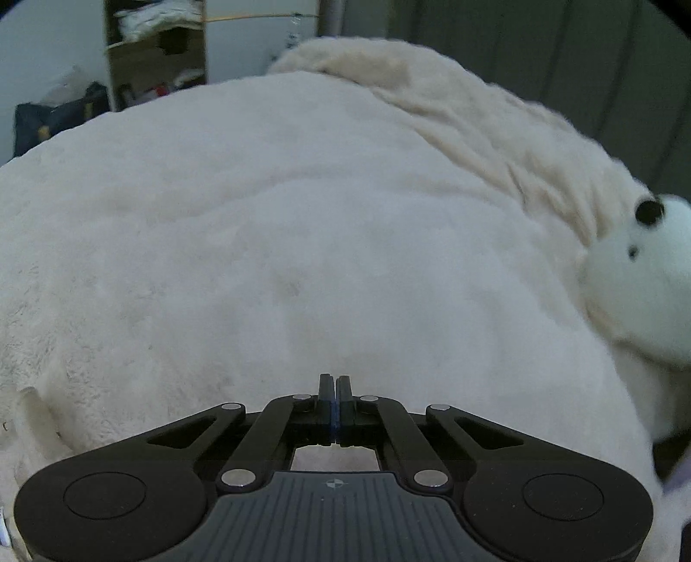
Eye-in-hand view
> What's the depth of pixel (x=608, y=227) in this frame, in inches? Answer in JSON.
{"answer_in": 13}
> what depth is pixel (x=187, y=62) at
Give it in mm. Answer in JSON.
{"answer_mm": 1050}
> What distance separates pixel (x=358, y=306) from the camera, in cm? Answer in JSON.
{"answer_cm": 26}
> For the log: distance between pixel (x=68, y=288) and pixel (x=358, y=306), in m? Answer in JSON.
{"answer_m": 0.28}
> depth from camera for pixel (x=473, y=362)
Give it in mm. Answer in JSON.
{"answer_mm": 235}
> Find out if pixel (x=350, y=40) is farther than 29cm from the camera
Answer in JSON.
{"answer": true}
